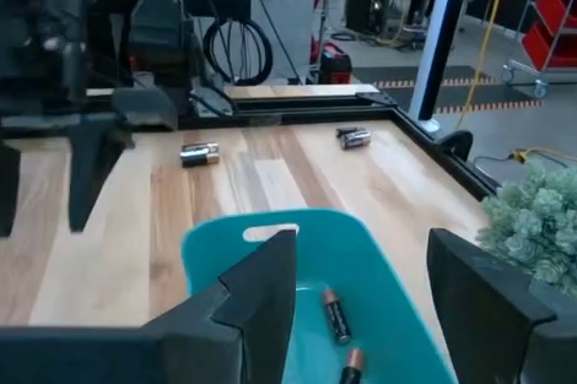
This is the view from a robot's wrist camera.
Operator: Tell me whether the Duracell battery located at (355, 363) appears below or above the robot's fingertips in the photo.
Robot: The Duracell battery located at (355, 363) appears below the robot's fingertips in the photo.
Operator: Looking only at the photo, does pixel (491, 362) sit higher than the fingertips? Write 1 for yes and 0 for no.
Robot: 0.
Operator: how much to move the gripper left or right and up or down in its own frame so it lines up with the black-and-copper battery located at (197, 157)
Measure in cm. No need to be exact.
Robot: The sideways and vertical offset from the gripper's axis to the black-and-copper battery located at (197, 157) is 17 centimeters to the left and 10 centimeters down.
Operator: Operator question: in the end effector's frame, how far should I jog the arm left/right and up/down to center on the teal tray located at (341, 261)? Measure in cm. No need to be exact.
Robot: The alignment correction needed for the teal tray located at (341, 261) in the end effector's frame is 1 centimeter to the right and 13 centimeters down.
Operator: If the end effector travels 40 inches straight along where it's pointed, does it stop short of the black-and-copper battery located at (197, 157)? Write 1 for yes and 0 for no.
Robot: 0
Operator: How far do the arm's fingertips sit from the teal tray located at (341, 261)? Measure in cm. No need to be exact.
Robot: 24 centimeters away.
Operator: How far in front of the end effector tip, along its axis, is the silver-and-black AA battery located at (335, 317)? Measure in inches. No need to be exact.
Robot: The silver-and-black AA battery located at (335, 317): 7 inches.
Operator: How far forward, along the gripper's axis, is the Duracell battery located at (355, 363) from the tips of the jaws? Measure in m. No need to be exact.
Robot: The Duracell battery located at (355, 363) is 0.13 meters ahead.
